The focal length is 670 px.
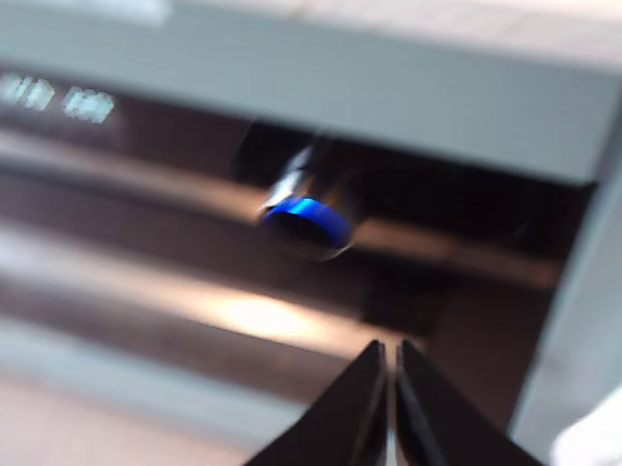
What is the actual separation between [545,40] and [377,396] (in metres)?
0.115

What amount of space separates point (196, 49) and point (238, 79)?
0.064 ft

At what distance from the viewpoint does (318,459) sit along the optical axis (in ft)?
0.285

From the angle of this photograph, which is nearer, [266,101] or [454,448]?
[454,448]

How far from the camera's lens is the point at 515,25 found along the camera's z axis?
17.8cm

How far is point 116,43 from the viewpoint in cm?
29.4

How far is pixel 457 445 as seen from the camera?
0.290 ft

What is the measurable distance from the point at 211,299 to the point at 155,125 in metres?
0.124

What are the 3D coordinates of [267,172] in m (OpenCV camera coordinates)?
(-0.022, -0.031, 0.350)

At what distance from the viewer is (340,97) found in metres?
0.263

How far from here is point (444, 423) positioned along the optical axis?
0.095 m

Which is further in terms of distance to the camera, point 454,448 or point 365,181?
point 365,181

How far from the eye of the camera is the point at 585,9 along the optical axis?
0.166m

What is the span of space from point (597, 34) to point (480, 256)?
18.3cm

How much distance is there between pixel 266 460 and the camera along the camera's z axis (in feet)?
0.287

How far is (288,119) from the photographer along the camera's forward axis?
293 mm

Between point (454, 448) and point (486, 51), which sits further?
point (486, 51)

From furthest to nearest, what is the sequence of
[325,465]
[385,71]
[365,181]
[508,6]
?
[365,181]
[385,71]
[508,6]
[325,465]

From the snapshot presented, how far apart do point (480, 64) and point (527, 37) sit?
0.036m

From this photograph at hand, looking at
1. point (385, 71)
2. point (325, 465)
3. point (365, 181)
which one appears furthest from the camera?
point (365, 181)

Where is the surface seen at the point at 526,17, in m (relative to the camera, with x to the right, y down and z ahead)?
(0.057, -0.058, 0.175)

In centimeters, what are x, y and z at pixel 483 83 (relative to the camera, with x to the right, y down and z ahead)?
(5.8, -5.0, 22.1)

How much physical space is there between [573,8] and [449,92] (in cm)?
6.9
